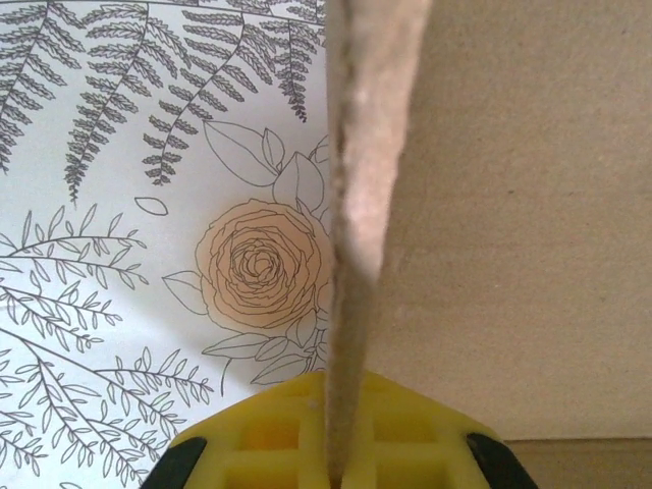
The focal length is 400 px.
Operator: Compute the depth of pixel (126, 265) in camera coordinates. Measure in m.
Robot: About 0.112 m.
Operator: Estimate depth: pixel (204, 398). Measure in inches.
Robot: Pixel (204, 398) sits about 4.7 in away.
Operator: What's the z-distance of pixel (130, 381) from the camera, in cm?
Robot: About 11.4 cm from the camera.
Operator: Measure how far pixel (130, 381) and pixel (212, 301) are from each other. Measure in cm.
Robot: Close to 3.3 cm.
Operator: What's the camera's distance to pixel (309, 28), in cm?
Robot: Roughly 11.6 cm from the viewpoint.
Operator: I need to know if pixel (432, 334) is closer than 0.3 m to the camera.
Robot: yes
